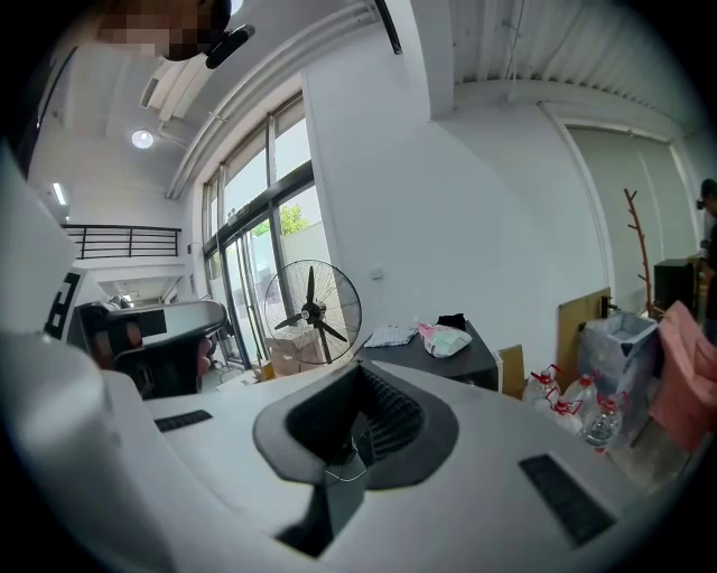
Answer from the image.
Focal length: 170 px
is the washing machine @ column 462, row 362 more distant from the lens than the spot at column 254, row 312 -> nope
Depth to the spot at column 333, row 216, please. Answer in m. -> 1.7 m
Find the distance between the spot at column 509, row 316 and the camera. Answer in m. -> 1.1 m
Between the spot at column 288, row 207 and the spot at column 512, row 276, which is further from where the shot was taken? -> the spot at column 288, row 207
Quick one: depth of the spot at column 287, row 237? Answer in m. -> 2.4 m
Less than 1 m from the camera: is that where the spot at column 257, row 251 is? -> nope
